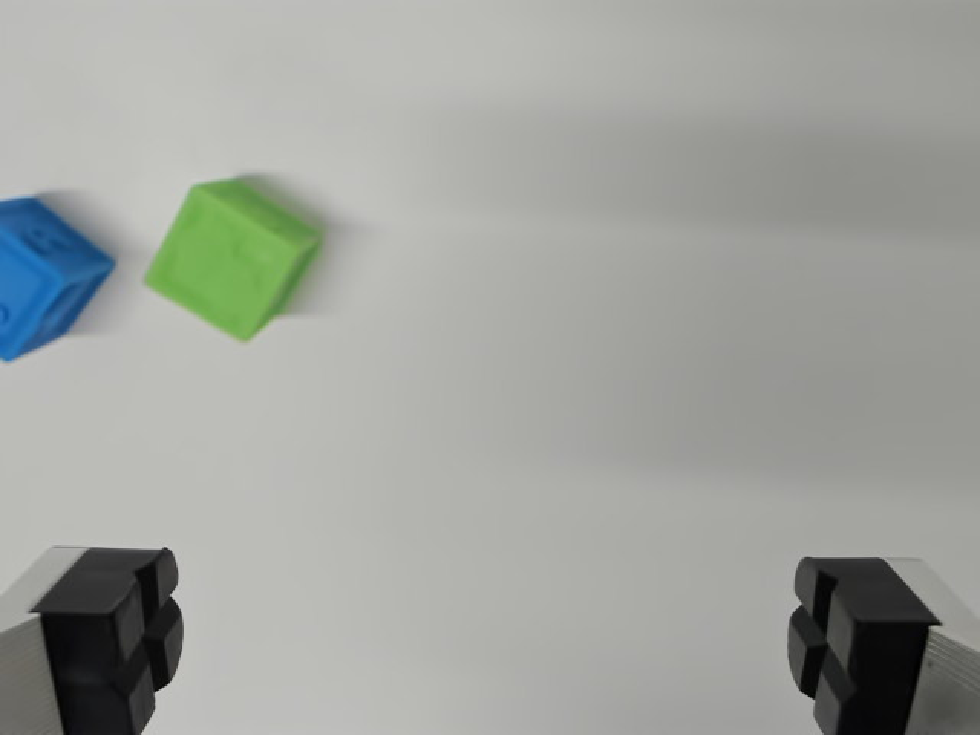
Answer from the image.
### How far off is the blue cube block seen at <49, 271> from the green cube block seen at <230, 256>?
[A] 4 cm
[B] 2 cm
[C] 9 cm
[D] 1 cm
C

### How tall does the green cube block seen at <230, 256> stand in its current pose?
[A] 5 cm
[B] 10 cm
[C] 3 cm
A

